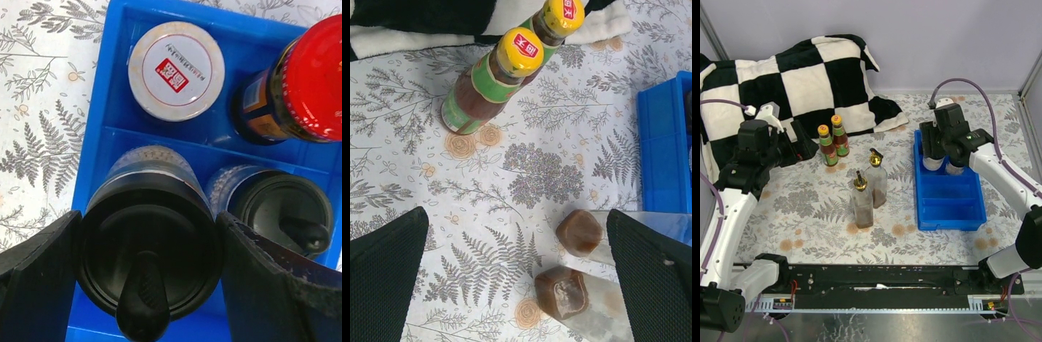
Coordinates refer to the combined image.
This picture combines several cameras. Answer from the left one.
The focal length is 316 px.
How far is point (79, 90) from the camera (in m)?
0.296
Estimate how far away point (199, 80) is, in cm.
19.8
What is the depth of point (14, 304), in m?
0.074
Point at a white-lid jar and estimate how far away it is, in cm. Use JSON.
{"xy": [177, 70], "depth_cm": 19.7}
